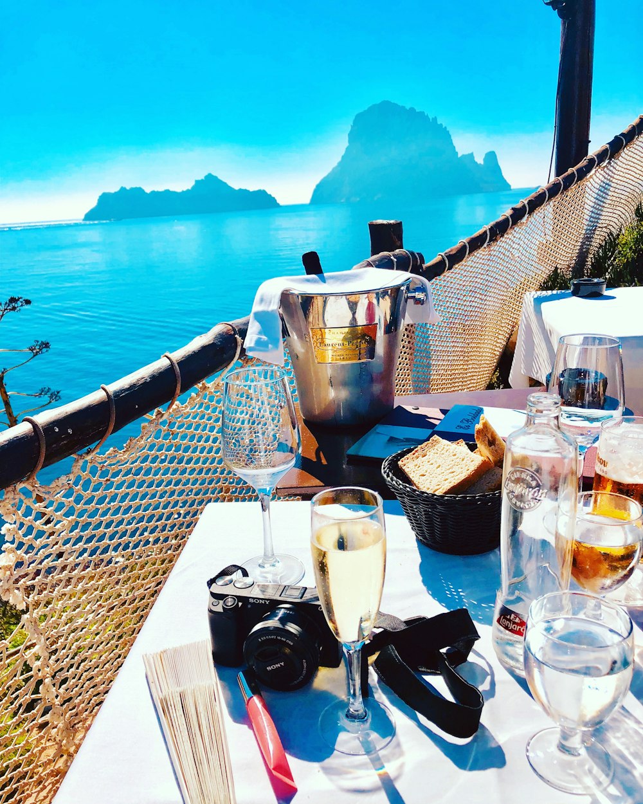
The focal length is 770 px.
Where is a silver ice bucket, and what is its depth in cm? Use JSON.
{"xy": [346, 351], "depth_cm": 109.9}
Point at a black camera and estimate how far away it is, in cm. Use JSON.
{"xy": [270, 631], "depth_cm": 58.2}
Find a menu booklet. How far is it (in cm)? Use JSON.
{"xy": [428, 425], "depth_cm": 108.2}
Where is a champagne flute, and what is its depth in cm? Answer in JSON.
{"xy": [352, 605], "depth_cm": 54.1}
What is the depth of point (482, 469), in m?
0.726
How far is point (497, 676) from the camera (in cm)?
59.1
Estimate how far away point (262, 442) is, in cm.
71.6
